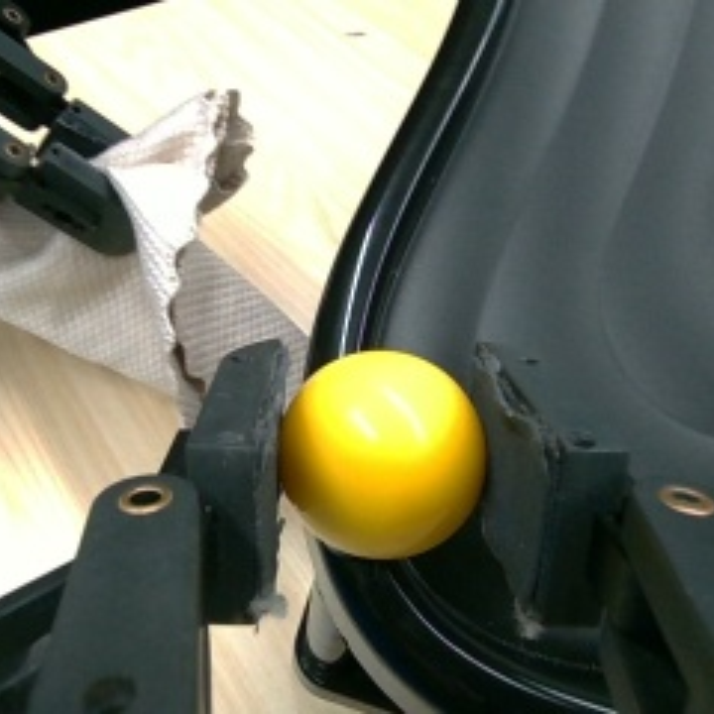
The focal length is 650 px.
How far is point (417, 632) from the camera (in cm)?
9.4
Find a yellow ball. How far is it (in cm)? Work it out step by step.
Location: (382, 441)
Opposite edges: (382, 352), (382, 557)
Size in the image = 557 - 352 = 205 px
Actual size ~ 3.0 cm
Distance from the camera = focal length * actual size / size in the image = 650 * 3.0 / 205 = 9.5 cm
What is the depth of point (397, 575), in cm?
9.7
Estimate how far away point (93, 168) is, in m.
0.192
